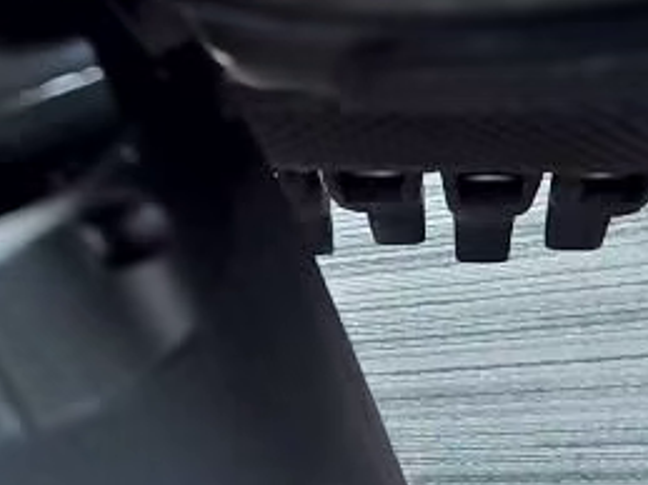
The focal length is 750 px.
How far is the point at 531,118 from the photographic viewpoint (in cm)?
6.5

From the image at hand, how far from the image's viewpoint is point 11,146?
0.05 meters

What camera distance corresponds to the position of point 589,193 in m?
0.11

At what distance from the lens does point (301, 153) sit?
7.6cm

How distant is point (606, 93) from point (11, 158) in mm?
42

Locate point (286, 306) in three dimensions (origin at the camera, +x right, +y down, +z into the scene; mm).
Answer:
(-3, 5, 57)

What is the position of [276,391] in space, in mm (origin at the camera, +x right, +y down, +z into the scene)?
(-3, 11, 55)

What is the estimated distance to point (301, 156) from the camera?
77 mm

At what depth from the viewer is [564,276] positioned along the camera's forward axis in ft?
2.08

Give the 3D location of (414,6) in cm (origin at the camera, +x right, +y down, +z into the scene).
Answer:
(0.6, -1.5, 5.1)

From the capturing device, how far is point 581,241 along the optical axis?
0.424ft

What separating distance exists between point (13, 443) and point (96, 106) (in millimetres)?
22

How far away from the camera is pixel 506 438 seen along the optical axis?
1.965 feet

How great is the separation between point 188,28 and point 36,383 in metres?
0.03

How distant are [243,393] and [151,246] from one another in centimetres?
1.2

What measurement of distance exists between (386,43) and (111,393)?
0.095 ft

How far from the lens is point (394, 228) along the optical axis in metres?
0.14
